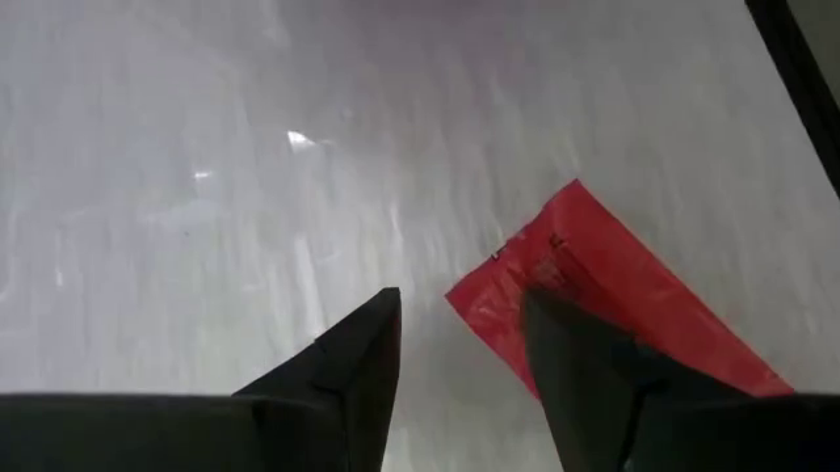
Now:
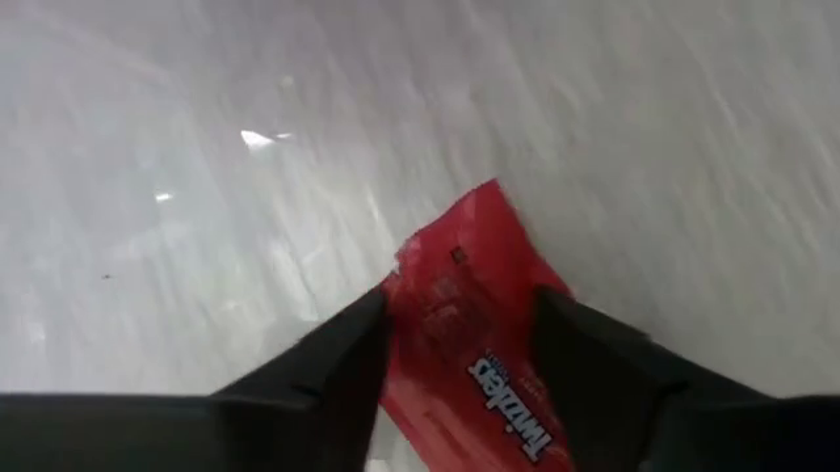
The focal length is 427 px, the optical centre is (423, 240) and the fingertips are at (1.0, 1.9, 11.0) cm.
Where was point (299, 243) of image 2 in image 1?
[317, 242]
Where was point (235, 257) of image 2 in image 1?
[258, 244]
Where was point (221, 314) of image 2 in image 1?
[240, 294]
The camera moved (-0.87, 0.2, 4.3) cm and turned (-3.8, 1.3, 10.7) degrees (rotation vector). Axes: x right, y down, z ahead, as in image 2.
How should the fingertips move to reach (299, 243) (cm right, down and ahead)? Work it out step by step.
Match in image 1: (317, 242)
Lens distortion: small
Corrected for the turn = (317, 242) rotated by (3.8, -1.3, -10.7) degrees = (306, 234)
Parallax in y = 234 − 243 = -9 px, too small to triangulate
Depth ≈ 10.4 cm
Right of the camera = (x − centre x) × depth ÷ focal length = (299 − 423) × 10.4 ÷ 427 = -3.0 cm
Down from the camera = (y − centre y) × depth ÷ focal length = (243 − 240) × 10.4 ÷ 427 = 0.1 cm
From the fingertips = (right, down, depth) − fingertips = (-3.0, 0.1, 10.4) − (1.0, 1.9, 11.0) = (-4.0, -1.8, -0.6) cm
If I closed now, would that point be between the fingertips? no
